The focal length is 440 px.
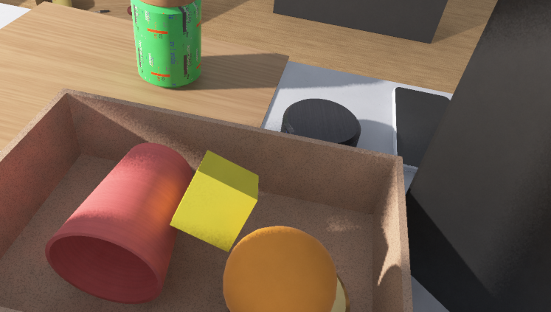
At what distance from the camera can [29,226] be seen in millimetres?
361

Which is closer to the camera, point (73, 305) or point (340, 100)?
point (73, 305)

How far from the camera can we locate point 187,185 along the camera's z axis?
13.94 inches

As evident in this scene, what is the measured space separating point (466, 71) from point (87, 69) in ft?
1.450

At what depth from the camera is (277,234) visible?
0.839 ft

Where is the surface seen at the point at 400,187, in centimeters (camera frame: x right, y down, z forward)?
(9.8, 2.5, 34.3)

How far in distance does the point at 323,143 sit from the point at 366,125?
0.569ft

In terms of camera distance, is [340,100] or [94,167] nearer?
[94,167]

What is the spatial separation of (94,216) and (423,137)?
14.70 inches

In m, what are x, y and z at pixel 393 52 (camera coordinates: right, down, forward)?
(0.544, -0.479, 2.009)

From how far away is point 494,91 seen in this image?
0.853ft

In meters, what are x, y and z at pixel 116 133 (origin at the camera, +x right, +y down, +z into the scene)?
(-0.146, -0.021, 0.402)

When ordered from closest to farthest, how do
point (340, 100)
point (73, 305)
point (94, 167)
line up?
point (73, 305), point (94, 167), point (340, 100)

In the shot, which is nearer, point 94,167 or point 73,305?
point 73,305

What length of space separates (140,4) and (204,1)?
1.804m

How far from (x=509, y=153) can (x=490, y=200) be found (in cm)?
3.8

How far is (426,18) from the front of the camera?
2.036 m

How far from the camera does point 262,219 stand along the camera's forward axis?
1.296 feet

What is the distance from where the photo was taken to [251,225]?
389 mm

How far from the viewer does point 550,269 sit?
0.889ft

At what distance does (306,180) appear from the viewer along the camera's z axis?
1.313 feet

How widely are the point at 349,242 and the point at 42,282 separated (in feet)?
0.813

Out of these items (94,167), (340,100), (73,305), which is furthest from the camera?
(340,100)
